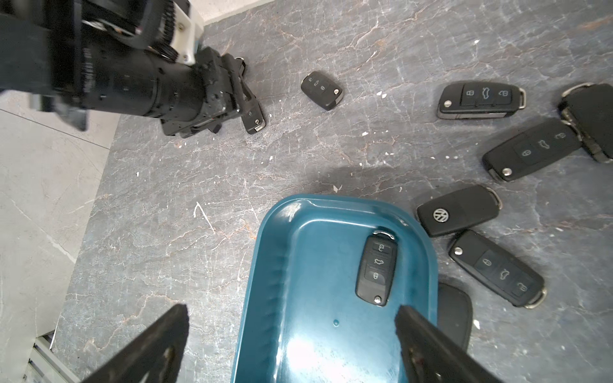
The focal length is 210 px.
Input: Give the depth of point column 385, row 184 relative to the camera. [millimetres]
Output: 252 mm.
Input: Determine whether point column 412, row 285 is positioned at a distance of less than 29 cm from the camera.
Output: Yes.
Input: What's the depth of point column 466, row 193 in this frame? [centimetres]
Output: 20.9 cm.
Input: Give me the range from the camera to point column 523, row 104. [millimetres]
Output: 206 mm.
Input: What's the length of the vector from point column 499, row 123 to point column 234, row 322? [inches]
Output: 15.0 in.
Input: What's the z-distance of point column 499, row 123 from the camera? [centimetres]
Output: 21.9 cm.
